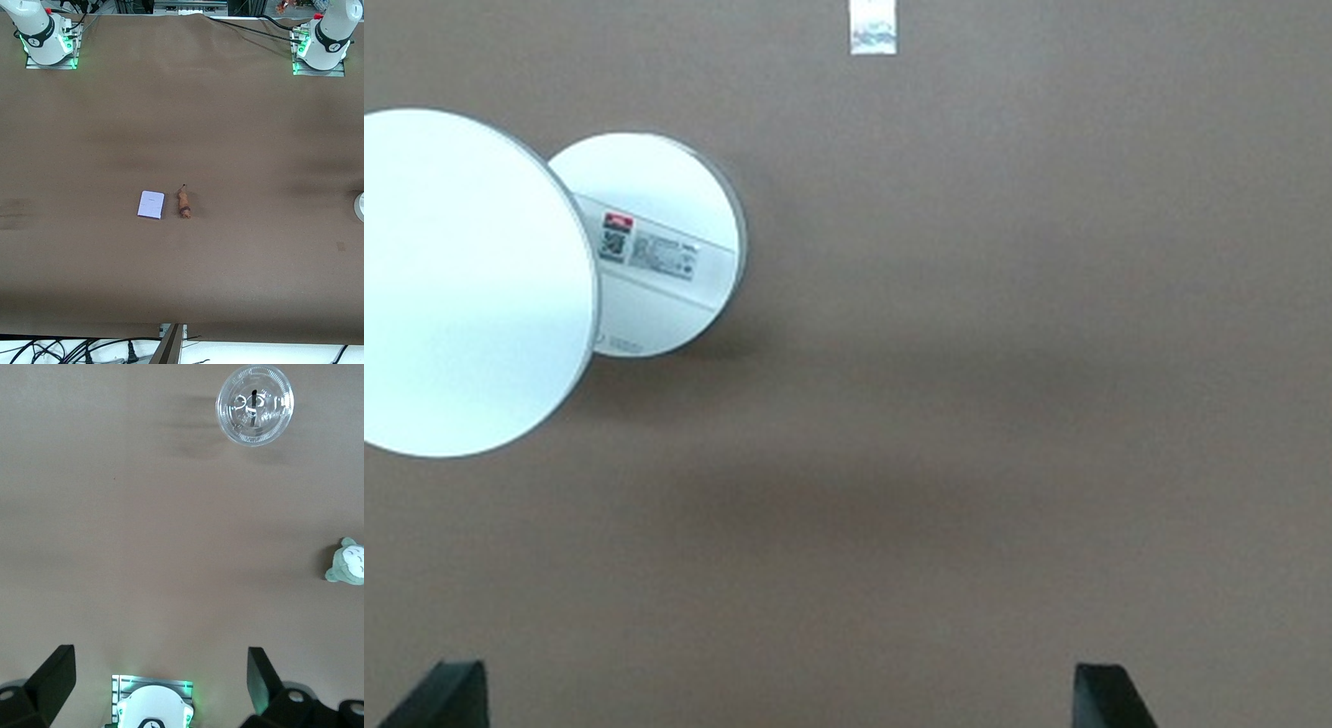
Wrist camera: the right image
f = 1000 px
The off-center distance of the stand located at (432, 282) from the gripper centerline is 12.7 cm left.
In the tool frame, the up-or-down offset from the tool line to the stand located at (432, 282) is 5.7 cm up.
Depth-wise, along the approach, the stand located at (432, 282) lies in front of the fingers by 16.8 cm.
